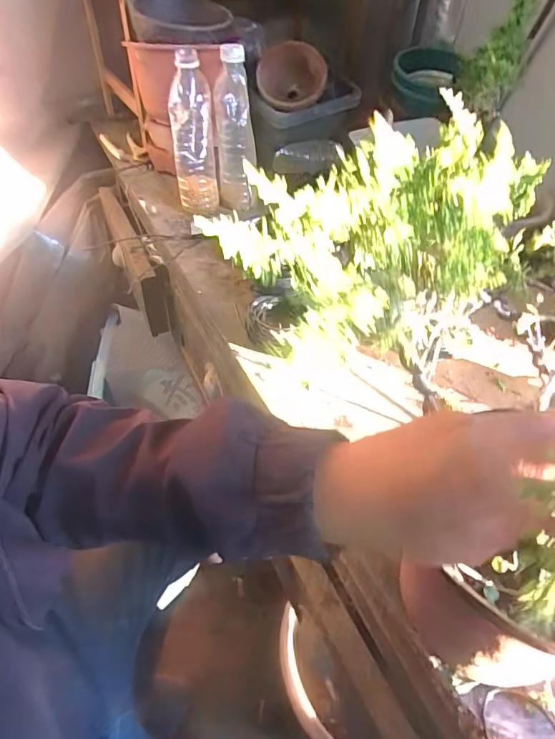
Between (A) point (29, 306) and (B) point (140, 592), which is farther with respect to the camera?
(A) point (29, 306)

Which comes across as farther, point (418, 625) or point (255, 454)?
point (418, 625)

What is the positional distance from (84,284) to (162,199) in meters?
0.266

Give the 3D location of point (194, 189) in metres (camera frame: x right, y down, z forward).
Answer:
(-0.118, -0.258, 0.658)

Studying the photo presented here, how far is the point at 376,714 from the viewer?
0.351 metres

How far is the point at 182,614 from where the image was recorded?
0.857 metres

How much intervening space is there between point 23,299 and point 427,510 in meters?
0.879

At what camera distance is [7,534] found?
0.285m

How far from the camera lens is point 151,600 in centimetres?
55.0

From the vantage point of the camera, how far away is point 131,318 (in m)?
0.898

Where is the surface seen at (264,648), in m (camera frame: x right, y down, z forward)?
(-0.024, 0.497, 0.818)

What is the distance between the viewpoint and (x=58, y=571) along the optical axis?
14.81 inches

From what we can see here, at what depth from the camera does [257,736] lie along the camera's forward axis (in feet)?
2.382

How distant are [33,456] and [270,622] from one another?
704 mm

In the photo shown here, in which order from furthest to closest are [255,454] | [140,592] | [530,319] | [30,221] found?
[30,221], [140,592], [530,319], [255,454]

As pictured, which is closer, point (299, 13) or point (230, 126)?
point (230, 126)

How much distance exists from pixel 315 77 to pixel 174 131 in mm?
237

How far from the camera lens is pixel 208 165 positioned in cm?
66.4

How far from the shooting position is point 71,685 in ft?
1.320

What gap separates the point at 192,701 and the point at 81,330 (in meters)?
0.692

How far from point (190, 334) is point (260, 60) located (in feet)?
1.371

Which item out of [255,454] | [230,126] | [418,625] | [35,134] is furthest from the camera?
[35,134]

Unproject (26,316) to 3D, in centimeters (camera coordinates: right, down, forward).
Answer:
(-48.0, -10.2, 88.1)
